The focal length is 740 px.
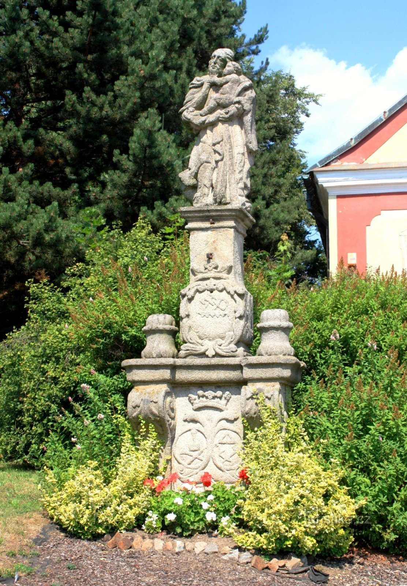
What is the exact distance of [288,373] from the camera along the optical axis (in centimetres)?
612

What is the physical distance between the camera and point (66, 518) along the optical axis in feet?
19.0

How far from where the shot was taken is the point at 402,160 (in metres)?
13.7

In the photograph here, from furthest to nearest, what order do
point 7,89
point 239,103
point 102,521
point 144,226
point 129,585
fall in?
point 7,89
point 144,226
point 239,103
point 102,521
point 129,585

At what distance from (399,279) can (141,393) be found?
160 inches

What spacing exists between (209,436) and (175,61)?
965 centimetres

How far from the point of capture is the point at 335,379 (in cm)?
696

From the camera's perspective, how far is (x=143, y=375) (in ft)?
21.2

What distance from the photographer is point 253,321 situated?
7.89 meters

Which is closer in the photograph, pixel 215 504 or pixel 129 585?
pixel 129 585

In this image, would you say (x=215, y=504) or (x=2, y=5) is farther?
(x=2, y=5)

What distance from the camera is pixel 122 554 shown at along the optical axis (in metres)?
5.50

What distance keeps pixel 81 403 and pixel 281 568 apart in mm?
3937

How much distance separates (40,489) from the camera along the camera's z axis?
21.5ft

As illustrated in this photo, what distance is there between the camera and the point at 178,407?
260 inches

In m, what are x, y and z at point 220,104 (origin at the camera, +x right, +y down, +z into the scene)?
(0.17, -1.85, 7.28)

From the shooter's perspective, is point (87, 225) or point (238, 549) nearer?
point (238, 549)

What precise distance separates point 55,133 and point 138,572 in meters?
8.89

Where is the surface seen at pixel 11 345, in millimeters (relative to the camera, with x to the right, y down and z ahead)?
(-2509, 690, 9695)

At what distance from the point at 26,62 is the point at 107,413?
24.1 ft

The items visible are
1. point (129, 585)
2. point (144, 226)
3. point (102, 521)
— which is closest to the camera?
point (129, 585)

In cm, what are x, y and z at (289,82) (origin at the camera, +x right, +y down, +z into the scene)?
(249, -607, 2150)

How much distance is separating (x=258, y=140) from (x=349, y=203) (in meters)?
3.08
